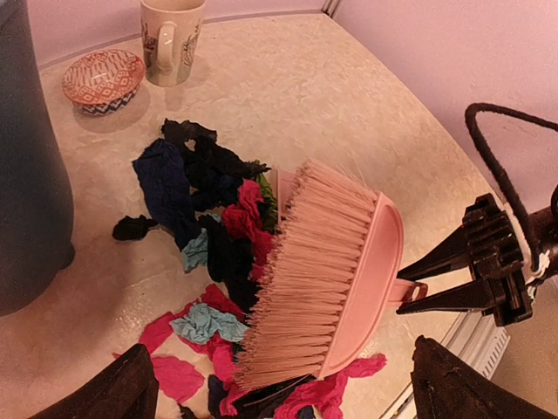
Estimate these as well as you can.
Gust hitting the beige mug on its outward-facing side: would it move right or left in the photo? Right
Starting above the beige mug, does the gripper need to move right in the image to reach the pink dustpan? Yes
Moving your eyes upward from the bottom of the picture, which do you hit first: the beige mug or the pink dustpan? The pink dustpan
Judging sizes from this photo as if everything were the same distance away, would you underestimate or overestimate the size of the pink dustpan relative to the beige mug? Overestimate
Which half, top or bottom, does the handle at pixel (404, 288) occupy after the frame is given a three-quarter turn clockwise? Top
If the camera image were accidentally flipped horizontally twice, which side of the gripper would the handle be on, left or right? Right
